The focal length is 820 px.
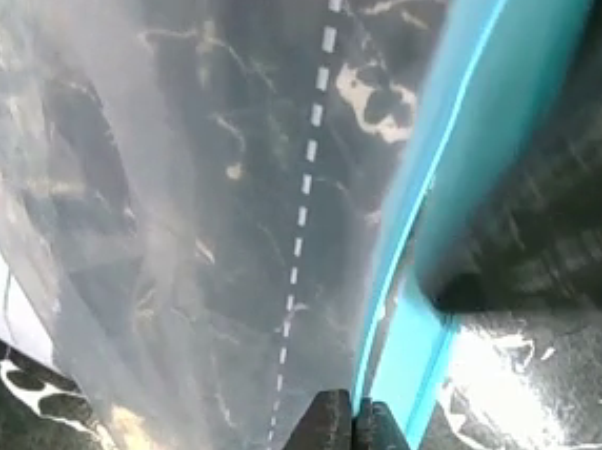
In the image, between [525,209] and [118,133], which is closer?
[525,209]

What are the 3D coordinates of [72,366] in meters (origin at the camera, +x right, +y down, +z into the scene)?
(-0.085, 0.053, 0.310)

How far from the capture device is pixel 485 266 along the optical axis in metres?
0.120

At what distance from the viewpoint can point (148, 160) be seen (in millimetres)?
313

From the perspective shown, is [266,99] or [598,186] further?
[266,99]

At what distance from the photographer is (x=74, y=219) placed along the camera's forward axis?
0.310 m

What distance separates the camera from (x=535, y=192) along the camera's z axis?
0.107 metres

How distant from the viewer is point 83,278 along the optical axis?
310 mm

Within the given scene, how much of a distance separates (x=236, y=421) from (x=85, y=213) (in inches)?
3.77

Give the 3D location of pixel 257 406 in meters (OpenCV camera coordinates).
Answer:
(-0.016, 0.070, 0.311)

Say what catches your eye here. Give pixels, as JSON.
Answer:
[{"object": "zipper", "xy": [512, 112]}, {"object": "clear bag", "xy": [114, 112]}]

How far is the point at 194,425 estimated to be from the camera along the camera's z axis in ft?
1.019

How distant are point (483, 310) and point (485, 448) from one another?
206mm

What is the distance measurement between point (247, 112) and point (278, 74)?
1.8 centimetres

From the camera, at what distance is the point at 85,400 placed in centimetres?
30.9

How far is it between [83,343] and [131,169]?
6.7 centimetres

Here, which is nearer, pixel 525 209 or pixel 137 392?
pixel 525 209

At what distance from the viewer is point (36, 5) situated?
12.49 inches
